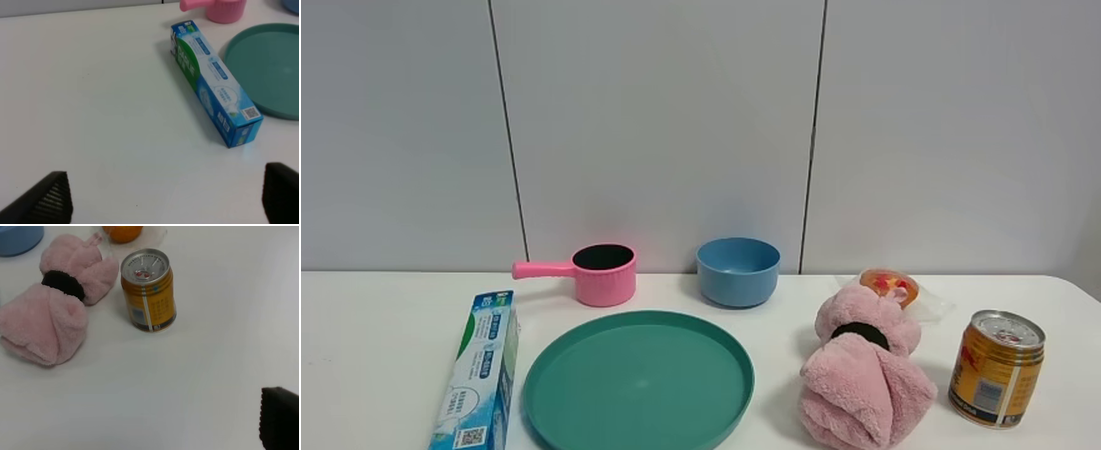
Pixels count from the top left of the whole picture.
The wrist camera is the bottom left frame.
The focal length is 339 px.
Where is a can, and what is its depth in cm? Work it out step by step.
Position in the image: (148, 289)
Edges: (144, 248), (151, 331)
Size in the image = sqrt((151 - 144)^2 + (331 - 248)^2) = 83 px
Physical size ≈ 10.0 cm
Depth = focal length * physical size / size in the image = 339 * 10.0 / 83 = 40.8 cm
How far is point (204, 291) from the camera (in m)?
0.464
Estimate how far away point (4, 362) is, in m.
0.438
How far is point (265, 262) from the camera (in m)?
0.482
